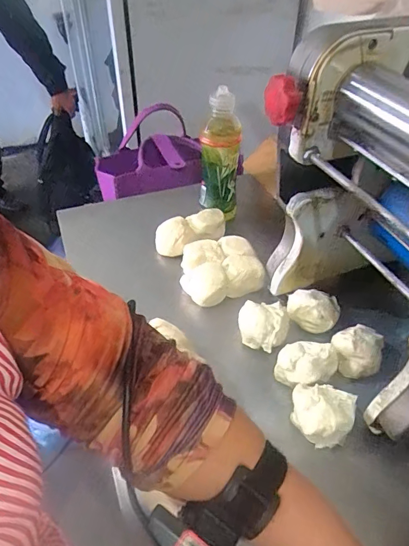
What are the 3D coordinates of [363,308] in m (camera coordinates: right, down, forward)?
(0.243, 0.054, 0.628)

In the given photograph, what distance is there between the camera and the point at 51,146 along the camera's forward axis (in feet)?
5.930

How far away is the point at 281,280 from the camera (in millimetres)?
596

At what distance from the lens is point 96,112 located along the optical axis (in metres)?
1.791

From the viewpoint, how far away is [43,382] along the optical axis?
9.96 inches

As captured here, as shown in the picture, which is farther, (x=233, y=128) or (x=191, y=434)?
(x=233, y=128)

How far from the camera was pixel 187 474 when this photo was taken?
27.2cm

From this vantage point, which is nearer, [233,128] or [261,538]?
[261,538]

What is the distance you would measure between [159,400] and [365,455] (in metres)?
0.311

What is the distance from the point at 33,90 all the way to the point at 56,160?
0.292 m

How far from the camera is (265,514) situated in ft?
0.868

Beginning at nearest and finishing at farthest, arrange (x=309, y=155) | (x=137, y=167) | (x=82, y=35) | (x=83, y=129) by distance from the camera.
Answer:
(x=309, y=155)
(x=137, y=167)
(x=82, y=35)
(x=83, y=129)

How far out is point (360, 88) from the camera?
1.288 feet

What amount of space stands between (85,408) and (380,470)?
34.7cm

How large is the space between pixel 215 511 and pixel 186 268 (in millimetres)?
412

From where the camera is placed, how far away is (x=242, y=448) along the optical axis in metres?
0.281

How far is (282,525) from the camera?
0.871 feet

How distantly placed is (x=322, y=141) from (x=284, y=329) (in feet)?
0.819

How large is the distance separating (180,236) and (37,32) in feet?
4.450

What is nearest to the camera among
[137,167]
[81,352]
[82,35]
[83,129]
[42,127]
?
[81,352]

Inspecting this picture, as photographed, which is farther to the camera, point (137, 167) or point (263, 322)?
point (137, 167)

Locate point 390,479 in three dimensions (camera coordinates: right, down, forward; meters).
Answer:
(0.201, 0.223, 0.445)

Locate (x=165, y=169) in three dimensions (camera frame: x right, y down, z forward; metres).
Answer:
(-0.084, -0.223, 0.891)
